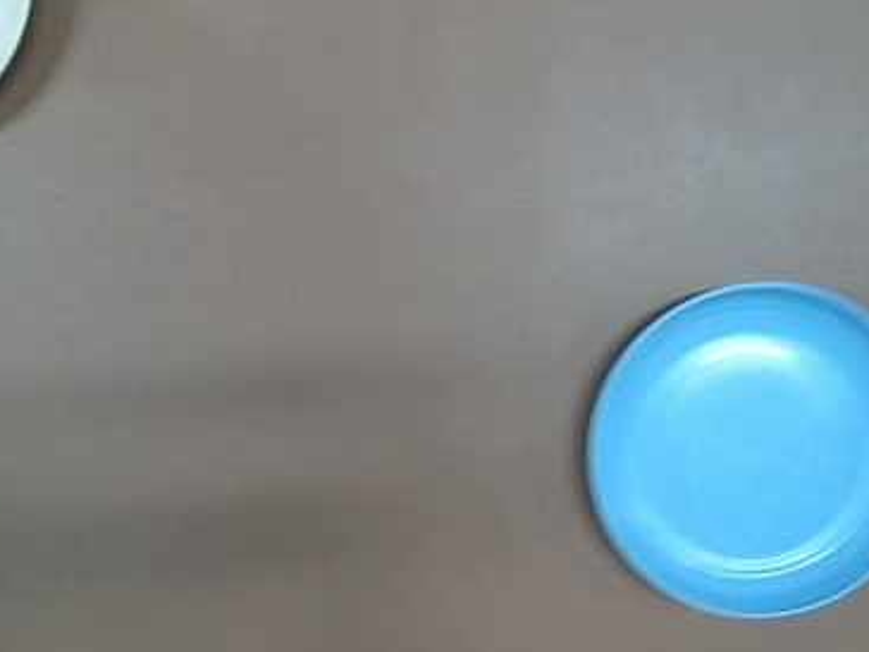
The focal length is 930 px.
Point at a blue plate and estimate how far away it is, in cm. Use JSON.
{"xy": [767, 426], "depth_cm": 54.9}
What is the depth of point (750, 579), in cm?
55.2
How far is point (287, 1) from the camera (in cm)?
53.9
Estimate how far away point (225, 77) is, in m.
0.55
